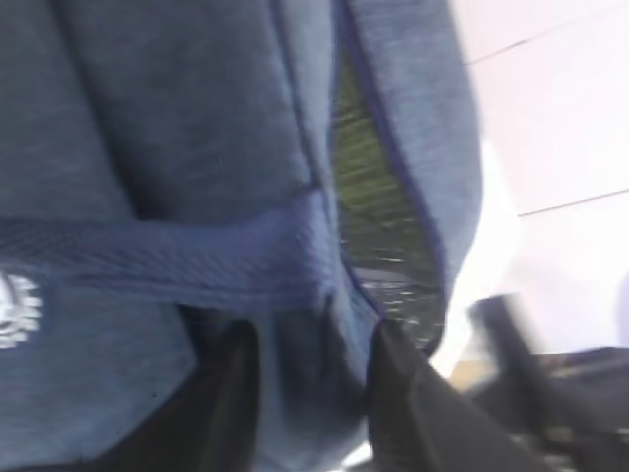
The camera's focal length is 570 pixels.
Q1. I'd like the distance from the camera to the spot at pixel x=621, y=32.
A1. 77.6 centimeters

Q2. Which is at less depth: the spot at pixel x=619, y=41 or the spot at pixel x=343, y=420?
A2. the spot at pixel x=343, y=420

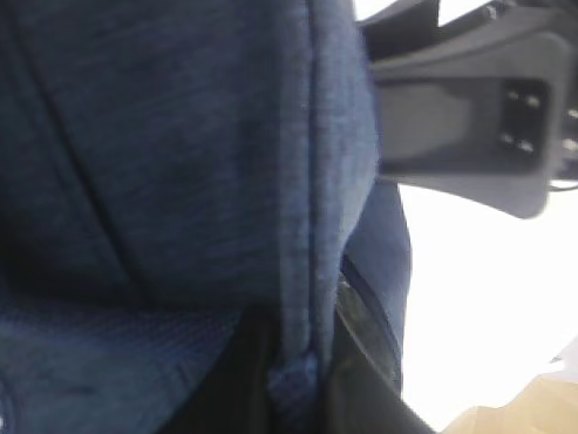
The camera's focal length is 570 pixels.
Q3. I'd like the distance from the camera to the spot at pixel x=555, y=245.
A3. 55.1 centimeters

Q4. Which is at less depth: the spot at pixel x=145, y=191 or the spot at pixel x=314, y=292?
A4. the spot at pixel x=314, y=292

